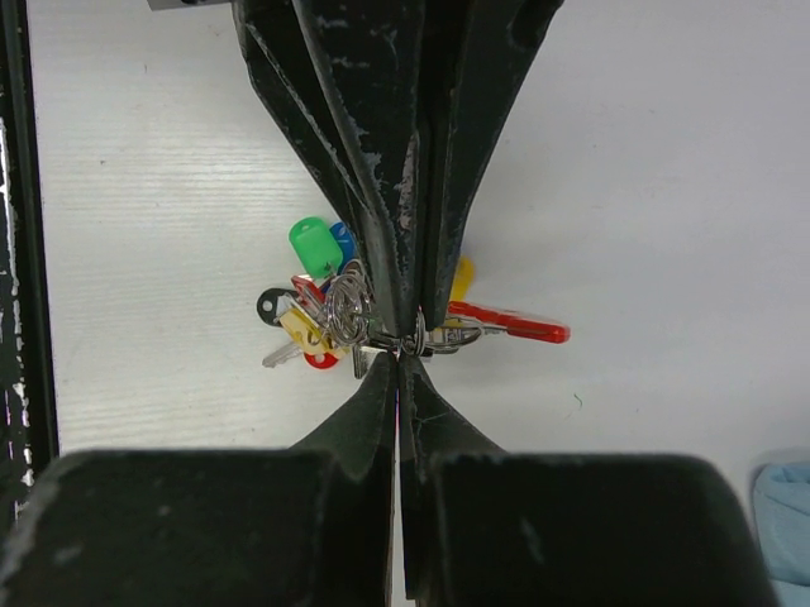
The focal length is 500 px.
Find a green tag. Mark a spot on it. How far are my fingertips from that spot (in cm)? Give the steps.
Where the fingertips would meet: at (399, 361), depth: about 14.9 cm
Green tag: at (319, 252), depth: about 26.4 cm
Forward = object depth - fingertip depth = 26.4 - 14.9 = 11.5 cm
Right of the fingertips: about -4.4 cm
Down from the fingertips: about -4.5 cm
Distance = sqrt(forward^2 + right^2 + down^2) = sqrt(11.5^2 + (-4.4)^2 + (-4.5)^2) = 13.1 cm
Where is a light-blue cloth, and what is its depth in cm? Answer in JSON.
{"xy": [782, 486], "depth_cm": 30.1}
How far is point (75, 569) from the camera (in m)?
0.03
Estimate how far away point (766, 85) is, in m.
0.32
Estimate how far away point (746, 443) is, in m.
0.33
